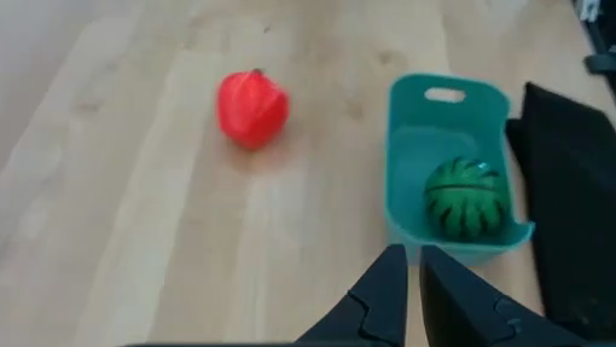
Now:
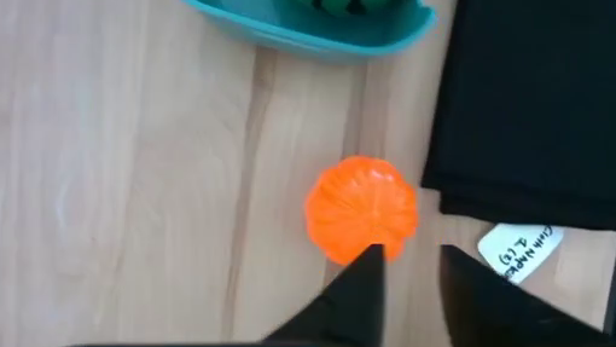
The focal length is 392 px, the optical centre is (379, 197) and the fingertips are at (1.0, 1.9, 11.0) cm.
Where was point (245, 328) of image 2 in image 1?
out of view
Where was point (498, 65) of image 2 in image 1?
[570, 250]
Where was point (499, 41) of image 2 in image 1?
[565, 236]
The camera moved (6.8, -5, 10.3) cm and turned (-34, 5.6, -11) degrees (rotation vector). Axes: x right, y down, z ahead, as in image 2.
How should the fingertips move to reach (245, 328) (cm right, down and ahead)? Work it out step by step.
Match in image 1: out of view, so can't triangulate
Depth ≈ 18.9 cm
Right of the camera = (x - centre x) · depth / focal length = (245 - 379) · 18.9 / 392 = -6.5 cm
Down from the camera = (y - centre y) · depth / focal length = (328 - 197) · 18.9 / 392 = 6.3 cm
Offset = (right, down, depth) - fingertips = (-6.5, 6.3, 18.9) - (1.0, 1.9, 11.0) = (-7.5, 4.4, 7.9) cm
Is that point where the fingertips would close? no
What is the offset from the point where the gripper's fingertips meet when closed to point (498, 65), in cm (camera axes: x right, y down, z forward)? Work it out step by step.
Match in image 1: (570, 250)
Lens distortion: small
Without the rotation = (570, 250) rotated by (34, -5.6, 11) degrees = (545, 43)
Disparity in x = 545 - 498 = 47 px
Pixels from centre = 545 - 379 = 166 px
Depth = (focal length · move right - pixels from centre · move ahead) / disparity = (392 · 6.8 - 166 · 10.3) / 47 = (2665.6 - 1709.8) / 47 = 955.8 / 47 = 20.3 cm
Right of the camera = (x - centre x) · depth / focal length = (498 - 379) · 20.3 / 392 = 6.2 cm
Down from the camera = (y - centre y) · depth / focal length = (65 - 197) · 20.3 / 392 = -6.8 cm
Offset = (right, down, depth) - fingertips = (6.2, -6.8, 20.3) - (1.0, 1.9, 11.0) = (5.2, -8.7, 9.3) cm
Is that point where the fingertips would close? no
